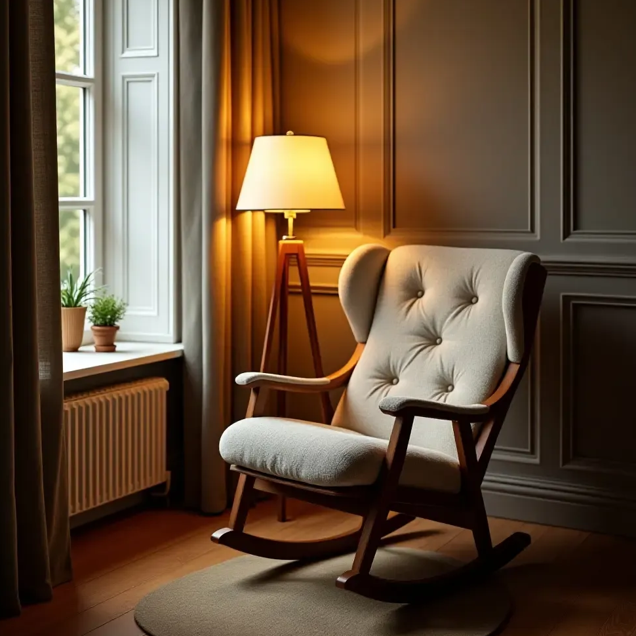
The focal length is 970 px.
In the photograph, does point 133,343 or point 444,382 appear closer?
point 444,382

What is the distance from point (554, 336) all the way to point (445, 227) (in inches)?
22.5

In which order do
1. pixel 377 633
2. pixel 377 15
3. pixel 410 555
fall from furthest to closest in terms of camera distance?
1. pixel 377 15
2. pixel 410 555
3. pixel 377 633

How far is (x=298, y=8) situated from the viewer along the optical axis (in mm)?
3874

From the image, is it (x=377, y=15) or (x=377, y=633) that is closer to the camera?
(x=377, y=633)

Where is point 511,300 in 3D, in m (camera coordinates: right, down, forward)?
(0.57, -0.05, 2.87)

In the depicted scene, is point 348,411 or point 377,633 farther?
point 348,411

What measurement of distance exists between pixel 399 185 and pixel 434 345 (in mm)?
808

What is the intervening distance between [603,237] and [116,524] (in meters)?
1.98

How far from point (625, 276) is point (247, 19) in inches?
65.6

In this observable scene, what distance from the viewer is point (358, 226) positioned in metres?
3.81

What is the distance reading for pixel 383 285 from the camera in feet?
11.0

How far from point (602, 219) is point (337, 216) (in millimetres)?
1043

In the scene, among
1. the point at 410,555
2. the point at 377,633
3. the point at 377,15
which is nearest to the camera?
the point at 377,633

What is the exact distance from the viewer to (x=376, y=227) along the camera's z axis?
3772 mm

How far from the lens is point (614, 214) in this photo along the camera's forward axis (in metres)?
3.31

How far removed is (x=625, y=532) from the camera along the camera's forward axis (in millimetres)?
3346

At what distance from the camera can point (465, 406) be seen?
275 centimetres

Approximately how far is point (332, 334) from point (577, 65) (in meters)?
1.37

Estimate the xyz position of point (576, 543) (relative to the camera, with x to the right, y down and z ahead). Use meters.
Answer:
(0.87, 0.76, 3.28)

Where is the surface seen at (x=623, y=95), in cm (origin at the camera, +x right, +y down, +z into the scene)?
(103, -75, 327)

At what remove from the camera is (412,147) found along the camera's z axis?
3678mm

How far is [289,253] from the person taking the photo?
3473 mm
